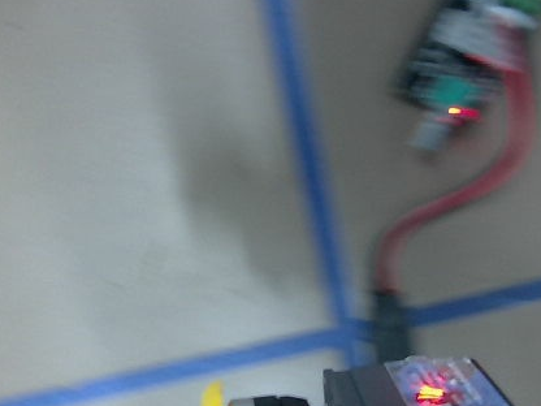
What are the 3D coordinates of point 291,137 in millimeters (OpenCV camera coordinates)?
(9, -27, 247)

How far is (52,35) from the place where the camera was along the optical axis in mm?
242

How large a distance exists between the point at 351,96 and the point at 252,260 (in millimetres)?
80

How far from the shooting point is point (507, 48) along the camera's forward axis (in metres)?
0.236

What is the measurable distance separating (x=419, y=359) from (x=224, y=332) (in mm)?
131

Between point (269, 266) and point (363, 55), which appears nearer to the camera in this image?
point (363, 55)

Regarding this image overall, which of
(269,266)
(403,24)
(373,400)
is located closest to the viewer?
(373,400)

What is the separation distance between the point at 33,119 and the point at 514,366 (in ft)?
0.763

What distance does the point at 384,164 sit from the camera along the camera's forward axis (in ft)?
0.814

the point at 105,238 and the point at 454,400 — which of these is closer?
the point at 454,400

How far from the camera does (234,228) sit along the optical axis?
25.6 cm

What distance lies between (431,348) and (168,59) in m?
0.167

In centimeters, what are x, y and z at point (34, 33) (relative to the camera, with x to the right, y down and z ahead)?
(-9.1, -6.5, 24.2)

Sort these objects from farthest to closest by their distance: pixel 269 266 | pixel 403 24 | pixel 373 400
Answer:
1. pixel 269 266
2. pixel 403 24
3. pixel 373 400

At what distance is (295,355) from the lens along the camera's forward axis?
0.268m

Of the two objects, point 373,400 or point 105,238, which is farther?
point 105,238

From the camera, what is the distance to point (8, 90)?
0.247m

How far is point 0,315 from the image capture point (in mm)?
269

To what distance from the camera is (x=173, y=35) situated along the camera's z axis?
0.240m

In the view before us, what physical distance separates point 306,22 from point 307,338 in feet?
0.437

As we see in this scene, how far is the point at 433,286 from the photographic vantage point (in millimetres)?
259

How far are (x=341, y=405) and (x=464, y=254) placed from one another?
0.141m

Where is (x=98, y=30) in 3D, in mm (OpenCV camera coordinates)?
(-66, -66, 241)
